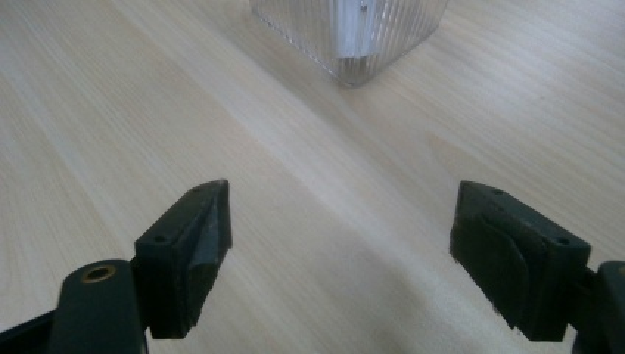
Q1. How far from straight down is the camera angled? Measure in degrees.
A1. approx. 25 degrees

